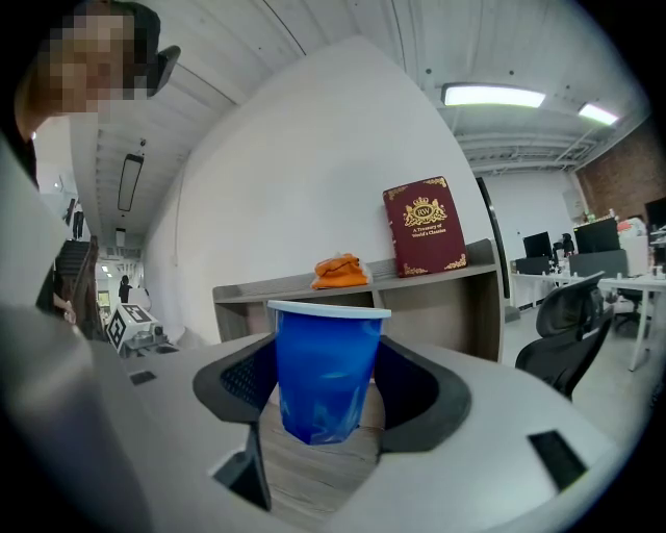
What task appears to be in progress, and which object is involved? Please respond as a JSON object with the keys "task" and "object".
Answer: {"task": "grasping or holding an item with the gripper", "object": "blue cup"}
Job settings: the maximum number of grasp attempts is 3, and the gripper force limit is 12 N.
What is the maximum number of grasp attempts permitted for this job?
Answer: The maximum number of grasp attempts permitted is 3.
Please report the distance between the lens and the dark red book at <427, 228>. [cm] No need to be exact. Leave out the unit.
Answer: 32
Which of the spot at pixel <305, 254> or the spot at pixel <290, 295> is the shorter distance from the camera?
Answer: spot at pixel <290, 295>
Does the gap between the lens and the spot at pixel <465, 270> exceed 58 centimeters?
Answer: no
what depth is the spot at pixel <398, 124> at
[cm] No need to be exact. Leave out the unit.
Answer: 41
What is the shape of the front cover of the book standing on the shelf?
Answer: Rectangular
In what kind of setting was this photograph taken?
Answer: The photograph was taken indoors, in what appears to be an office or workspace with desks, chairs and monitors.
